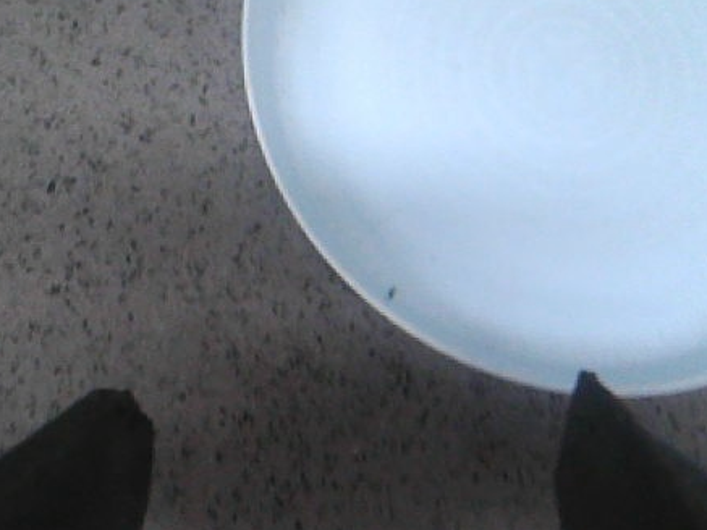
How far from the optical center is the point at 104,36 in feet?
0.774

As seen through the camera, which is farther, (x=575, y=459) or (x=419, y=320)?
(x=419, y=320)

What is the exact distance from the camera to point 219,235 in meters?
0.224

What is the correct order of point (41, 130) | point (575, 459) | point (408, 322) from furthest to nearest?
point (41, 130) → point (408, 322) → point (575, 459)

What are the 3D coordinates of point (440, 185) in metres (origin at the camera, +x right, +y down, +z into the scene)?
(0.025, -0.023, 0.229)

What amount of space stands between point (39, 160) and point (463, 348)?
0.425ft

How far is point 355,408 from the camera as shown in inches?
8.43

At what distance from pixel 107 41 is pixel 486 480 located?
0.166m

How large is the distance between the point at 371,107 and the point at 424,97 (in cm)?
1.6

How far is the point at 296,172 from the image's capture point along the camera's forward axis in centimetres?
21.4

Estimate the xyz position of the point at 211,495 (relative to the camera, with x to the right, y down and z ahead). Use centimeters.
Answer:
(-3.7, 6.0, 20.7)

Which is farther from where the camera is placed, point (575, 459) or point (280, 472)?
point (280, 472)

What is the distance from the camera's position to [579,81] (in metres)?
0.238

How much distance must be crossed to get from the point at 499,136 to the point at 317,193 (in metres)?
0.058

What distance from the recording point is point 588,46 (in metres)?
0.241

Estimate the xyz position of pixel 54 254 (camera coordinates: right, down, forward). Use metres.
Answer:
(-0.083, -0.003, 0.220)

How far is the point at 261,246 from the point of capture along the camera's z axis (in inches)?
8.81

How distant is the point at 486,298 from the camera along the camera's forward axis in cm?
22.1

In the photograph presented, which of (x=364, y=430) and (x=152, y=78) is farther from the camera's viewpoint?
(x=152, y=78)

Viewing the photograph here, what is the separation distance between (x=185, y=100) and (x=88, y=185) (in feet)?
0.121

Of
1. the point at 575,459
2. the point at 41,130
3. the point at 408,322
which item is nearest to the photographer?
the point at 575,459

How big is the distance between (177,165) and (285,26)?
5.0 centimetres

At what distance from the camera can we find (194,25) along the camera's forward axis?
238 millimetres
